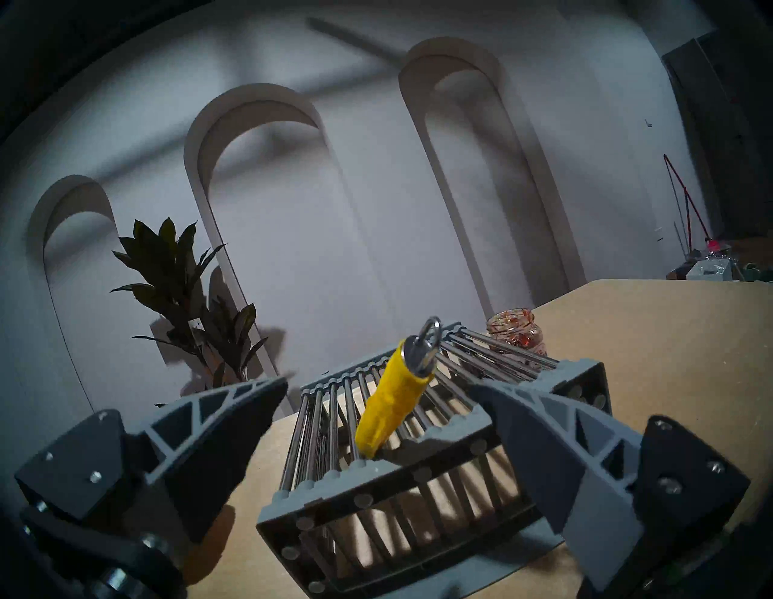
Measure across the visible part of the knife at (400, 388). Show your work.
True span ≈ 1.8 cm
Edges: (381, 376), (419, 400)
Apparent span = √((419 − 381)² + (400 − 376)²) = 45 px
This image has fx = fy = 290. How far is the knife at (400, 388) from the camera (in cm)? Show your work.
Distance = focal length × true span ÷ apparent span = 290 × 1.8 ÷ 45 = 11.6 cm
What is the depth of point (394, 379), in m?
0.113
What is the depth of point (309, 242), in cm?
173.6
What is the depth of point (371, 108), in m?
1.570
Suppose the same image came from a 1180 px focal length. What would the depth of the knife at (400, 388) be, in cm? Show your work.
Distance = focal length × true span ÷ apparent span = 1180 × 1.8 ÷ 45 = 47.2 cm
